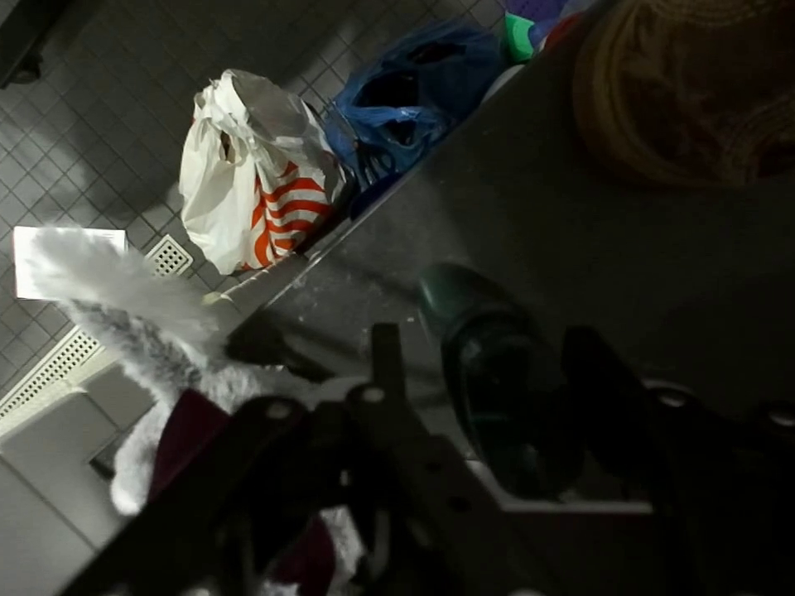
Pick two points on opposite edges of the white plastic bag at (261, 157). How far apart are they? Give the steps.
Real span: about 30.1 cm
Opposite edges: (183, 223), (314, 114)
Span in the image = sqrt((314 - 183)^2 + (223 - 114)^2) = 170 px
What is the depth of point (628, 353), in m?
0.268
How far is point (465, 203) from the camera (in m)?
0.259
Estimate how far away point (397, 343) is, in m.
0.152
